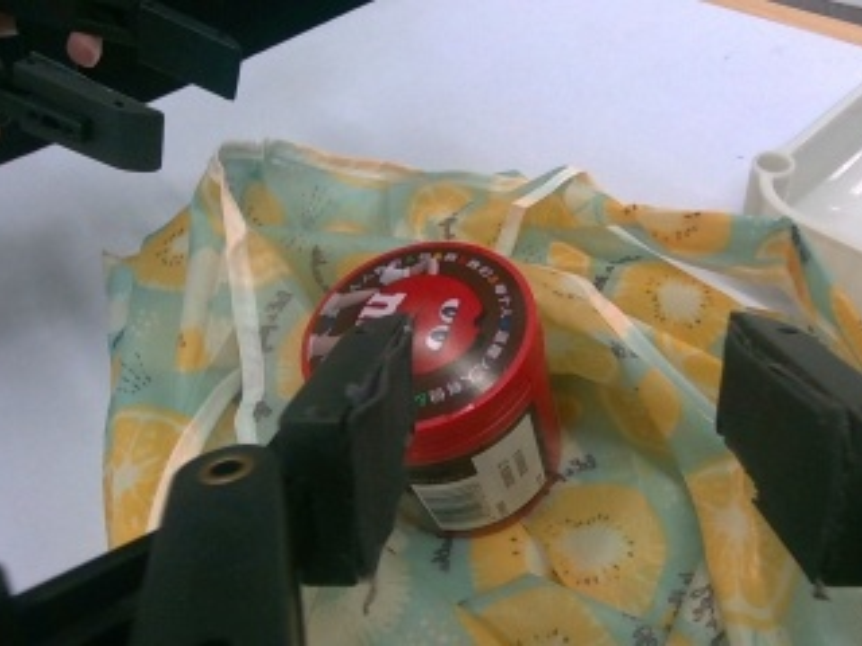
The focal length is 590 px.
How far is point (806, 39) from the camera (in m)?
0.359
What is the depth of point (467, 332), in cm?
15.0
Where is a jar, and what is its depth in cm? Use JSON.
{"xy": [448, 391], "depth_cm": 14.1}
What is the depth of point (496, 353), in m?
0.146
